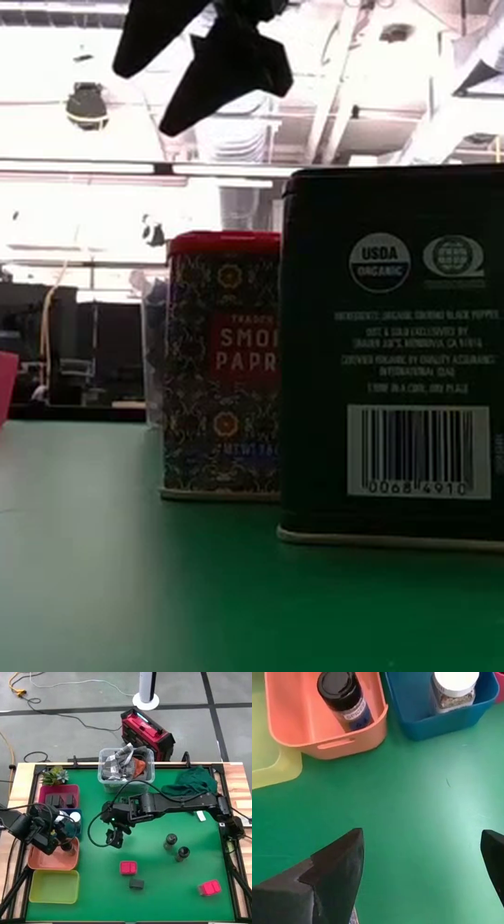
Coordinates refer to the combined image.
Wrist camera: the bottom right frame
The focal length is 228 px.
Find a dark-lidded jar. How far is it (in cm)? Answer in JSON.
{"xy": [340, 697], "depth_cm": 23.6}
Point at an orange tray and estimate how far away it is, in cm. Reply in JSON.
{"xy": [302, 728], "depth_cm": 33.3}
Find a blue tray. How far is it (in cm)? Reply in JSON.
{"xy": [413, 715], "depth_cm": 34.3}
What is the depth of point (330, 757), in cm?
32.5
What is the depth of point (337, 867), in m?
0.072
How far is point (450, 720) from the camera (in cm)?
28.6
